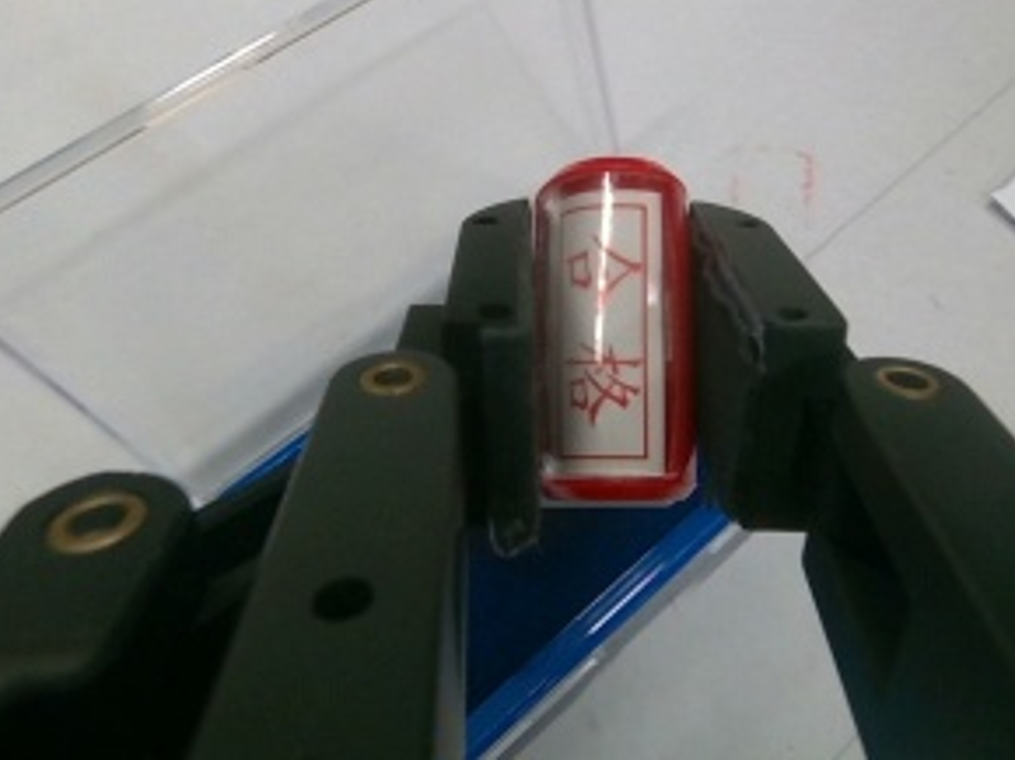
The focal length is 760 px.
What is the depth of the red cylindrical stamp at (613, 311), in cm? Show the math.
Physical size ≈ 4.7 cm
Edge pixels: (609, 158), (618, 502)
Apparent size = √((618 - 609)² + (502 - 158)²) = 344 px
Distance from the camera = focal length · physical size / apparent size = 760 · 4.7 / 344 = 10.4 cm
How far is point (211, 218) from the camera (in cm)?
22.4
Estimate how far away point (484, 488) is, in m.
0.088
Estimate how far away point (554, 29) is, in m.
0.255
